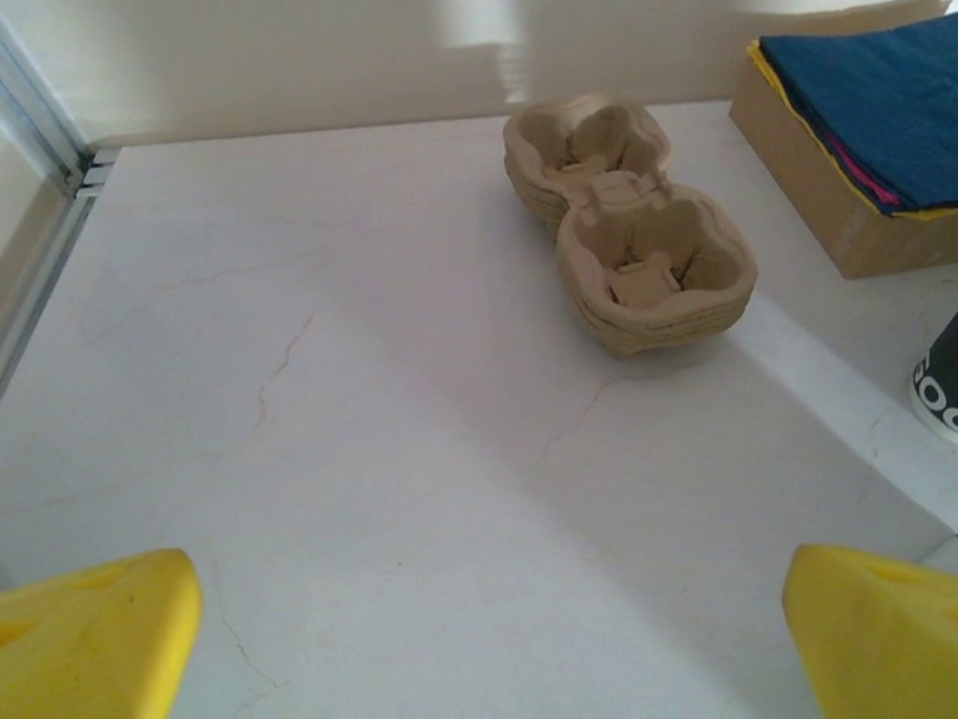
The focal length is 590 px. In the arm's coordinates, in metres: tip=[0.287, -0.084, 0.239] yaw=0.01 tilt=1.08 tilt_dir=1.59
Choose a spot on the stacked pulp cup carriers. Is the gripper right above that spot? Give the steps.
Stacked pulp cup carriers: pixel (629, 226)
Where the gripper would land: (499, 717)
Error right in the picture ~ 0.089 m
Error up in the picture ~ 0.263 m
Picture right, in the arm's axes = (cos(yaw), sin(yaw)) = (cos(0.01), sin(0.01)) = (1.000, 0.010)
Picture up, in the arm's axes = (-sin(yaw), cos(yaw)) = (-0.010, 1.000)
Move = error right * picture right + error up * picture up = 0.089 * (1.000, 0.010) + 0.263 * (-0.010, 1.000) = (0.086, 0.264) m
Goal = tip + move = (0.287, -0.084) + (0.086, 0.264) = (0.373, 0.180) m
Distance to move = sqrt(0.086**2 + 0.264**2) = 0.278 m
Lined up (within 0.02 m)? 0.278 >= 0.02, so no
